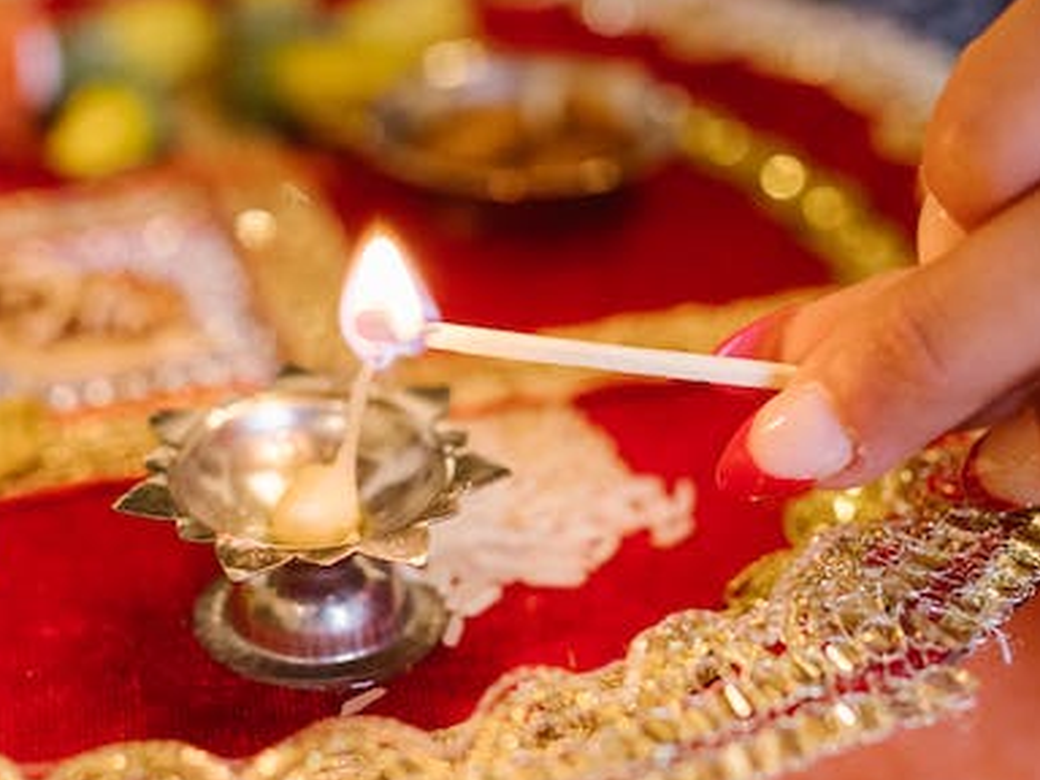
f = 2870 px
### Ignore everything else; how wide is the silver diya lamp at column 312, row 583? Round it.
4 cm

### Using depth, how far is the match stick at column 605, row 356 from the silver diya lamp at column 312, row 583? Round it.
5 cm

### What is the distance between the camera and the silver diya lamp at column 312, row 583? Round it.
36 cm

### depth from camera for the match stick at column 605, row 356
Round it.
36 cm

